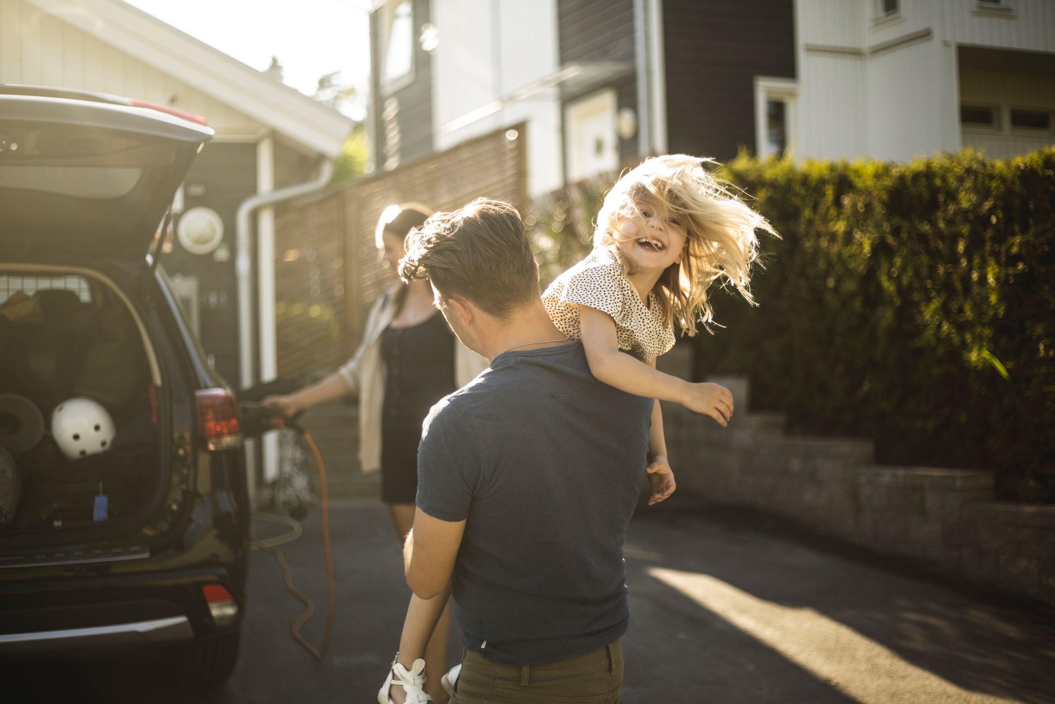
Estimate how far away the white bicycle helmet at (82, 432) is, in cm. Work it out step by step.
Opposite edges: (50, 429), (115, 429)
Physical size ≈ 25.4 cm
Size in pixels = 115 - 50 = 65 px
Focal length ≈ 920 px
Depth = focal length * physical size / size in pixels = 920 * 25.4 / 65 = 359.5 cm
